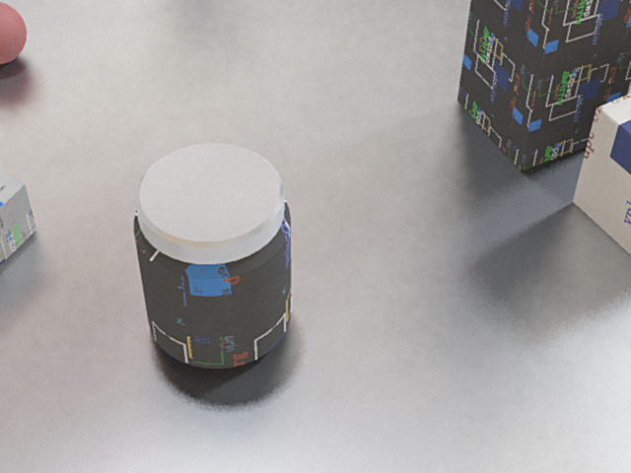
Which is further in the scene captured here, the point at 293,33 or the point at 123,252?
the point at 293,33

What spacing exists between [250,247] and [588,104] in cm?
25.3

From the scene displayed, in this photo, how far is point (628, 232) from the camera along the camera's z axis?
23.97 inches

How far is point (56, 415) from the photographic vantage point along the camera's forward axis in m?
0.539

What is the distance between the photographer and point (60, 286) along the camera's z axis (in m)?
0.596

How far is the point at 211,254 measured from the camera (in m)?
0.494

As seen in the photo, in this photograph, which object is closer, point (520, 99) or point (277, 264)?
point (277, 264)

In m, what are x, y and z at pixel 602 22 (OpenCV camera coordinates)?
(0.157, -0.117, 0.601)

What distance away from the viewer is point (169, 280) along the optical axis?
1.673ft

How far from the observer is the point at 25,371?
0.557 m

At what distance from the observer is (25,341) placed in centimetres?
57.0

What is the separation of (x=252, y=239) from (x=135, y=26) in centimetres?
31.2

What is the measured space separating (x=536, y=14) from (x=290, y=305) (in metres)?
0.205

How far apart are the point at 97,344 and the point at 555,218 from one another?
0.880 ft

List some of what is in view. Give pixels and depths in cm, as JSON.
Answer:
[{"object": "jar", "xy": [214, 254], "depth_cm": 49.5}]

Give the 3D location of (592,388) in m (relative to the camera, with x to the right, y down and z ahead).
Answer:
(0.139, 0.077, 0.554)

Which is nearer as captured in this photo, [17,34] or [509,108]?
[509,108]

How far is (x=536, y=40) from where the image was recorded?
1.965 feet
